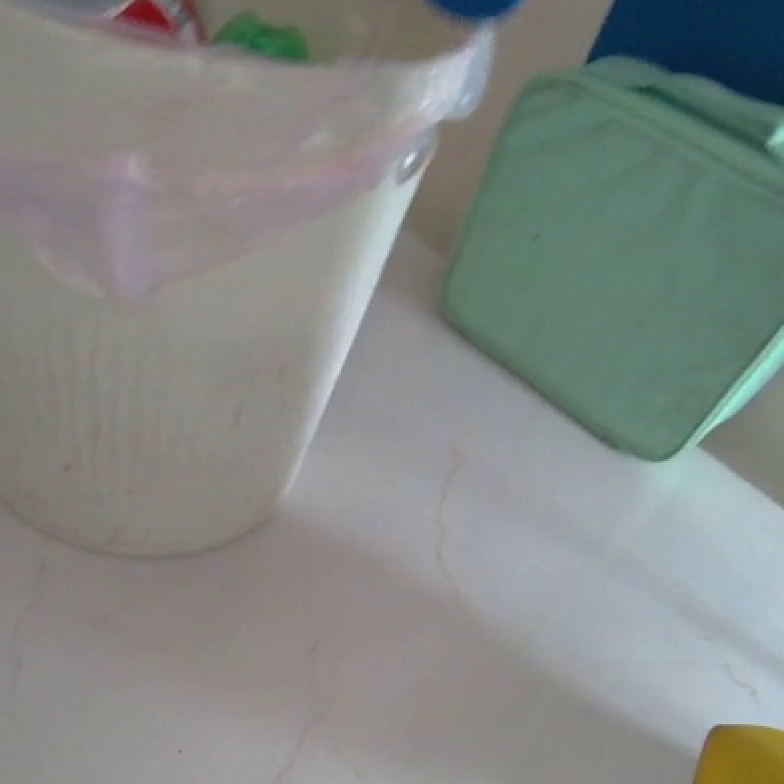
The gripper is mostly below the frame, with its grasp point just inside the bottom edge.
[request] Is the gripper more to the left than the bin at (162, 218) is? Yes or no?
[reply] no
[request] How much do I need to move up or down, in my own frame, to center the gripper on the bin? In millimetres, please.
[reply] up 34 millimeters
